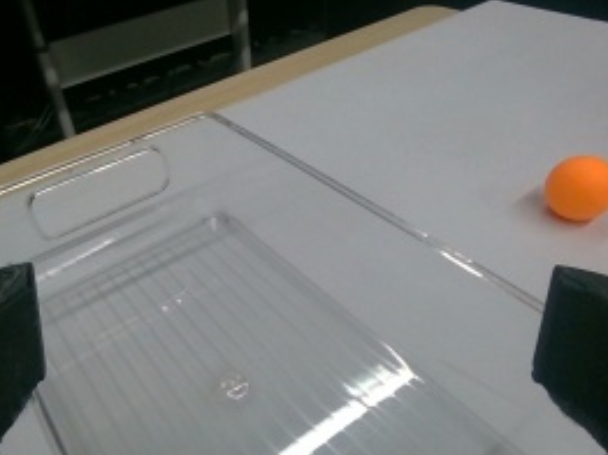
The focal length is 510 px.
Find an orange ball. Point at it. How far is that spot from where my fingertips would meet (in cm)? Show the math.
Where the fingertips would meet: at (286, 282), depth ≈ 11.4 cm
Orange ball: at (583, 177), depth ≈ 30.4 cm
Forward = object depth − fingertip depth = 30.4 − 11.4 = 19.0 cm
Right of the fingertips ≈ 19.7 cm
Down from the fingertips ≈ -5.1 cm
Distance = √(forward² + right² + down²) = √(19.0² + 19.7² + (-5.1)²) = 27.8 cm
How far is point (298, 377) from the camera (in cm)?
25.5
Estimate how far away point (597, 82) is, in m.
0.47
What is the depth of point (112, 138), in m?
0.50
